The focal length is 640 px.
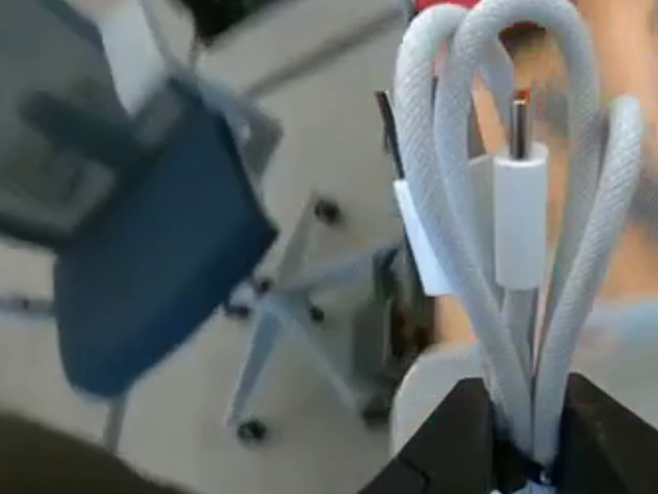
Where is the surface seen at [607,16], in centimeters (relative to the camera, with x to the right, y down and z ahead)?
(18.2, -15.2, 40.6)

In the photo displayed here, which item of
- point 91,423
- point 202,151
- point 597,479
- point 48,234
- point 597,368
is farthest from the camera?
point 91,423

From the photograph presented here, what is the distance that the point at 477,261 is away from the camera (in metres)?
0.086

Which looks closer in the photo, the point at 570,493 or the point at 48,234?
the point at 570,493

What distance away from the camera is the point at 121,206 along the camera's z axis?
4.573 feet

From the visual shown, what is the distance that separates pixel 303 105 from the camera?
2136 mm

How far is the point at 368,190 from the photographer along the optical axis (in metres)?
1.759

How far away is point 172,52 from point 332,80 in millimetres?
1143

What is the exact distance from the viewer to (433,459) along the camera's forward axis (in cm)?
7.1

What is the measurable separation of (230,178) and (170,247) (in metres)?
0.164

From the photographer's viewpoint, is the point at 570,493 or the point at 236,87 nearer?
the point at 570,493

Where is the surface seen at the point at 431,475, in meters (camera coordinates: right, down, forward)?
(0.011, 0.025, 0.067)

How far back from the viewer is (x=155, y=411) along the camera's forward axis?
195.8 cm

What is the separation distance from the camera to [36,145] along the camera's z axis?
1364mm

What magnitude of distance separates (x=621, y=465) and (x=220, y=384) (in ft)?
5.937

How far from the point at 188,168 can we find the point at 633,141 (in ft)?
4.090

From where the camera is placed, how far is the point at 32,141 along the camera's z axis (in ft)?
4.452
